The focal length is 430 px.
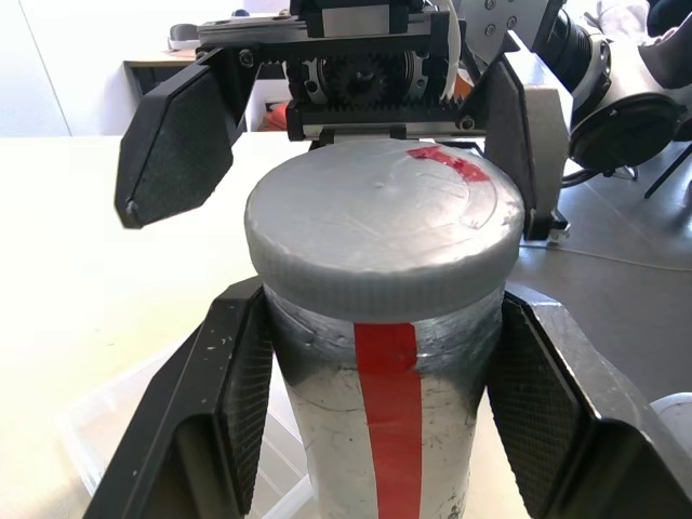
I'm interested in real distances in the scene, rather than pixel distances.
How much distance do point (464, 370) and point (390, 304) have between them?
0.86 inches

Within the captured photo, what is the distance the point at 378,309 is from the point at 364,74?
0.093 meters

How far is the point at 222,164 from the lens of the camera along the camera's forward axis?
125 mm

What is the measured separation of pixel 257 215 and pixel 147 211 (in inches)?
1.14

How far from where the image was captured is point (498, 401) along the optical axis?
8.4 centimetres

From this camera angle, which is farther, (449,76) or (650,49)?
(650,49)

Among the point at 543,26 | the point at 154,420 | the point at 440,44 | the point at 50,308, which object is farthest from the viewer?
the point at 50,308

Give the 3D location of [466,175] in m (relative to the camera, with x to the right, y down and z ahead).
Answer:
(0.021, -0.015, 0.076)

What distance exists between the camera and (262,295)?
84 millimetres

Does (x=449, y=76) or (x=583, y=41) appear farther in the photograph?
(x=583, y=41)

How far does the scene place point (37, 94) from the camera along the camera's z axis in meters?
0.914

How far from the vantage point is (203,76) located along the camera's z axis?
0.108m

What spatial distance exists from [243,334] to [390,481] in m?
0.042

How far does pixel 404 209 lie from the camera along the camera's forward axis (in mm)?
69

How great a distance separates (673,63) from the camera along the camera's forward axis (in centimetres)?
24.4

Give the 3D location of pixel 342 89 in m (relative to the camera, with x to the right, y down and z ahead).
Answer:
(-0.001, -0.053, 0.132)

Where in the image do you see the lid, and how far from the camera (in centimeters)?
[378, 223], 6.7 centimeters

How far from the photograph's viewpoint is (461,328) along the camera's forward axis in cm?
6.6
